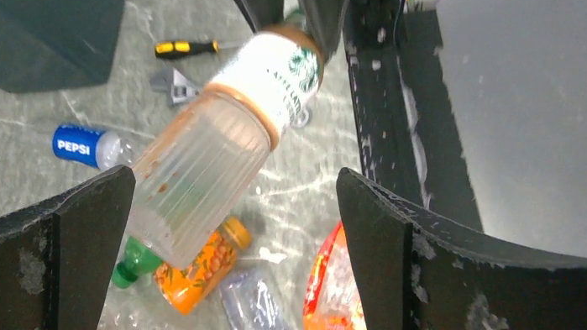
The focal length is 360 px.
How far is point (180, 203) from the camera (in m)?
0.162
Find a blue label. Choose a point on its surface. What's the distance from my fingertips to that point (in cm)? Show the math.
Where the fingertips would meet: at (233, 173), depth: about 14.9 cm
Blue label: at (75, 140), depth: about 50.9 cm
Ahead = object depth - fingertip depth = 50.9 - 14.9 = 36.0 cm
Right of the fingertips: about -23.8 cm
Down from the fingertips: about -0.4 cm
Straight-line distance = sqrt(ahead^2 + right^2 + down^2) = sqrt(36.0^2 + (-23.8)^2 + (-0.4)^2) = 43.2 cm
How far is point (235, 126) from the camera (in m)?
0.174
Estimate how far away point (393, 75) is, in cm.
48.3
